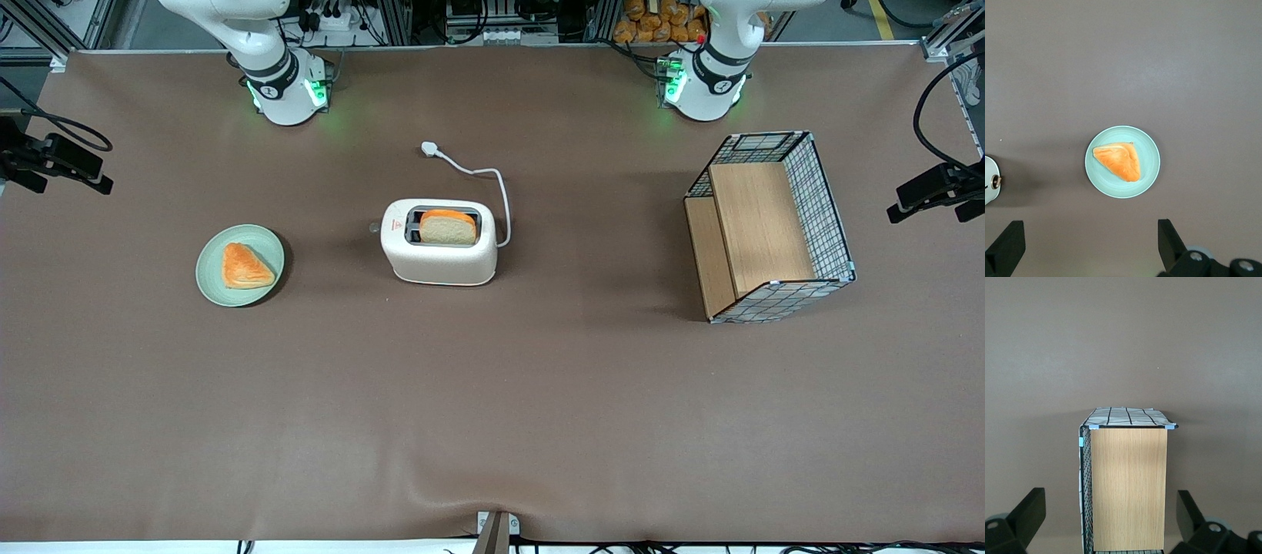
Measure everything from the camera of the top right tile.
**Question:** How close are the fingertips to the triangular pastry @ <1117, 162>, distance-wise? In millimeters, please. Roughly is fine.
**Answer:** 433 millimeters.

